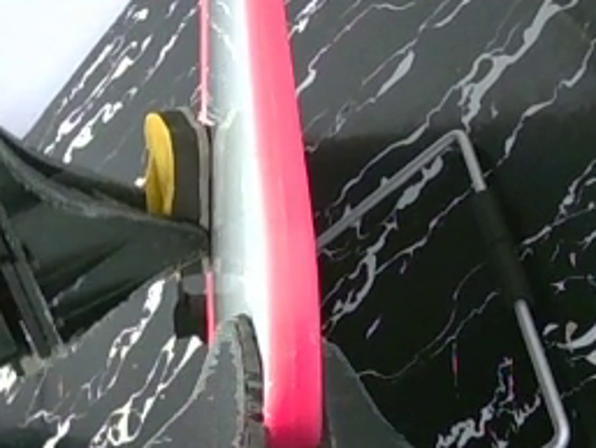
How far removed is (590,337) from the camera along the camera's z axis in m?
0.304

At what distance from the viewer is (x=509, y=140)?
37.1 cm

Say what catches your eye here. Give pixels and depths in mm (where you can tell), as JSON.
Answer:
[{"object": "eraser", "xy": [161, 165], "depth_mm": 388}, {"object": "wire stand", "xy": [539, 365]}]

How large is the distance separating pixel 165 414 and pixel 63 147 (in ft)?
1.061

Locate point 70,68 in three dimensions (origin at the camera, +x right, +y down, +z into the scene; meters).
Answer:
(-0.196, -0.134, 0.785)

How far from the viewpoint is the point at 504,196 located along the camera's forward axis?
360mm

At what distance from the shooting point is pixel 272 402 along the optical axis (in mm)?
101

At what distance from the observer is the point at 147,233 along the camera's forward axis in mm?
376

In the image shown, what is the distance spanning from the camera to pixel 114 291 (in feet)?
1.239

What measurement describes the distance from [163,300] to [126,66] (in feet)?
0.830

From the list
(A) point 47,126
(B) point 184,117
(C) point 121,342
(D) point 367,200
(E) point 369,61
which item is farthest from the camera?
(A) point 47,126

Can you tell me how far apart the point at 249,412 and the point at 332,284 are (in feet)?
1.004

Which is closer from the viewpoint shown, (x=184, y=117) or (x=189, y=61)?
(x=184, y=117)

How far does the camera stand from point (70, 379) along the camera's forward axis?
55.2cm

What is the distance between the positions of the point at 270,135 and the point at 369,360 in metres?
0.267

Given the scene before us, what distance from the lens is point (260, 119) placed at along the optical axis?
0.393 ft

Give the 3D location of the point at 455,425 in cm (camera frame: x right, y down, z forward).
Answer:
(5.7, 7.3, 32.9)

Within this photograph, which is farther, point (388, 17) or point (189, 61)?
point (189, 61)
